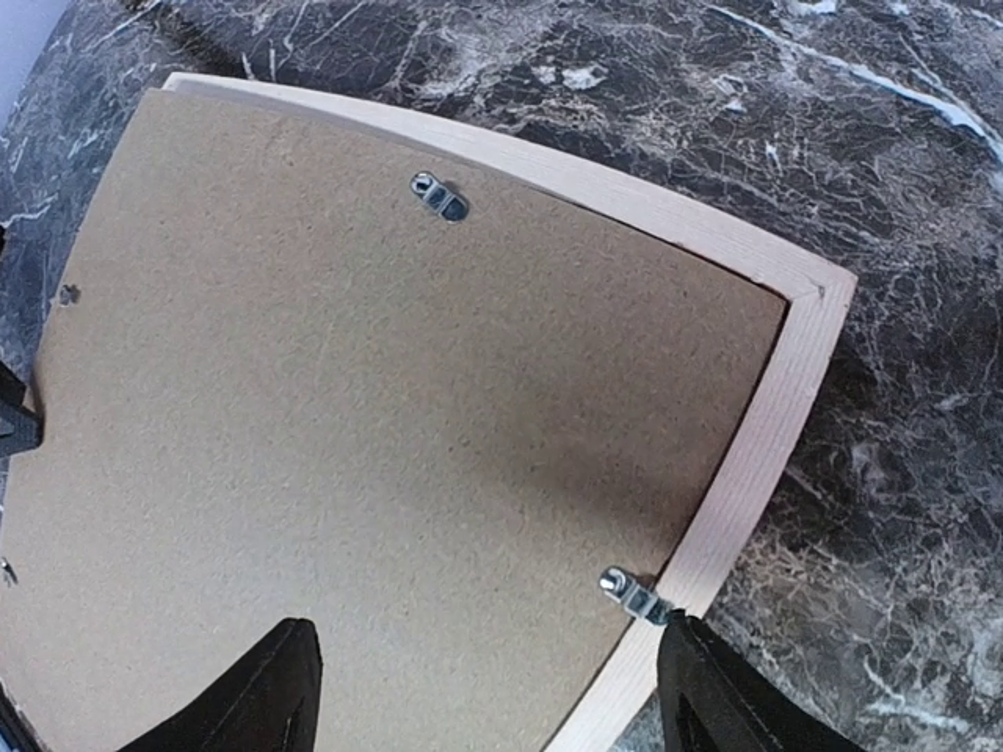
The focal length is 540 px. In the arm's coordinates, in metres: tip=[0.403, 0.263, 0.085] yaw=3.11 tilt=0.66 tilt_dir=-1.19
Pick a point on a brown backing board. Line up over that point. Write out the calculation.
Brown backing board: at (339, 408)
Going straight down, the gripper lands at: (543, 589)
Gap right in the image ≈ -0.065 m
Gap up in the image ≈ 0.053 m
Image right, in the arm's axes = (cos(yaw), sin(yaw)) = (cos(3.11), sin(3.11)) = (-1.000, 0.032)
Image up, in the arm's axes = (-sin(yaw), cos(yaw)) = (-0.032, -1.000)
Move = gap right × image right + gap up × image up = -0.065 × (-1.000, 0.032) + 0.053 × (-0.032, -1.000) = (0.063, -0.055) m
Goal = tip + move = (0.403, 0.263) + (0.063, -0.055) = (0.466, 0.208) m
Distance to move = √(0.063² + (-0.055)²) = 0.084 m
Already lined up (within 0.02 m)? 0.084 ≥ 0.02, so no
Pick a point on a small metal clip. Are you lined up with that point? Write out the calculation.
Small metal clip: at (430, 188)
Going straight down, the gripper lands at: (543, 589)
Gap right in the image ≈ -0.032 m
Gap up in the image ≈ 0.120 m
Image right, in the arm's axes = (cos(yaw), sin(yaw)) = (cos(3.11), sin(3.11)) = (-1.000, 0.032)
Image up, in the arm's axes = (-sin(yaw), cos(yaw)) = (-0.032, -1.000)
Move = gap right × image right + gap up × image up = -0.032 × (-1.000, 0.032) + 0.120 × (-0.032, -1.000) = (0.028, -0.121) m
Goal = tip + move = (0.403, 0.263) + (0.028, -0.121) = (0.431, 0.142) m
Distance to move = √(0.028² + (-0.121)²) = 0.124 m
Lined up (within 0.02 m)? 0.124 ≥ 0.02, so no
